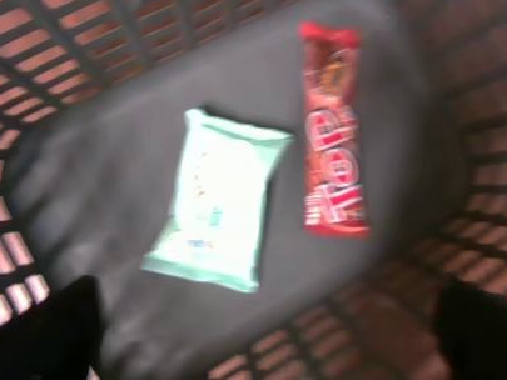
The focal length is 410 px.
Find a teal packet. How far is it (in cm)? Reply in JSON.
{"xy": [205, 249], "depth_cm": 32.5}
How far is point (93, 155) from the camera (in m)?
0.323
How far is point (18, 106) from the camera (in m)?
0.271
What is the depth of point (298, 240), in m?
0.339
